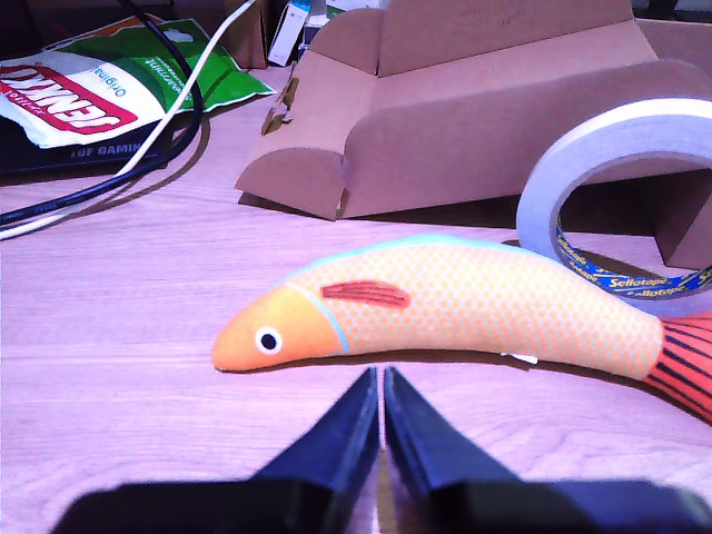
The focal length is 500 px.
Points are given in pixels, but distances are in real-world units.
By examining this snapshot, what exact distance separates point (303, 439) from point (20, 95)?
398mm

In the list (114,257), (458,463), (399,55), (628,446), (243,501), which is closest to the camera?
(243,501)

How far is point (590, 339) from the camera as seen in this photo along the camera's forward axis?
0.669ft

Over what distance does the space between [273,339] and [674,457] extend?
0.169 m

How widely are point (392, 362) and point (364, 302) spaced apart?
0.124 ft

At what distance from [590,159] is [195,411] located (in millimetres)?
191

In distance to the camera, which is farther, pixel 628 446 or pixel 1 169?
pixel 1 169

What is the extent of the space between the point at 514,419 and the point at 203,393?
136 millimetres

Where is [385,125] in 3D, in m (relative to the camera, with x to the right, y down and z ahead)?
(0.009, -0.078, 0.258)

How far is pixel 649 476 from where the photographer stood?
19.5 cm

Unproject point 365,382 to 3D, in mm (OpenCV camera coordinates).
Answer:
(-1, 25, 120)

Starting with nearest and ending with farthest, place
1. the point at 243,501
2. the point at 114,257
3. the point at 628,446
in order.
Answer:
the point at 243,501, the point at 628,446, the point at 114,257

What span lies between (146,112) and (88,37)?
13.5 cm

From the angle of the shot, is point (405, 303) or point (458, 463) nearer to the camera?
point (458, 463)

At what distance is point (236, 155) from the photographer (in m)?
0.340

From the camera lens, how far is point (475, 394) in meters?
0.220

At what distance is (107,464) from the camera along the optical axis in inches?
8.06

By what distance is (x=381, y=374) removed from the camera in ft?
0.708

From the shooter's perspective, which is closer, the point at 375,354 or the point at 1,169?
the point at 375,354

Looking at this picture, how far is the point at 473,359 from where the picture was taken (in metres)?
0.231

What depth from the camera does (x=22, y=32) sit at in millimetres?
402

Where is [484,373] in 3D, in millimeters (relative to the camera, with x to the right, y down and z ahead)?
(52, 43, 227)

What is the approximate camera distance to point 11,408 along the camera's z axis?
0.222 m
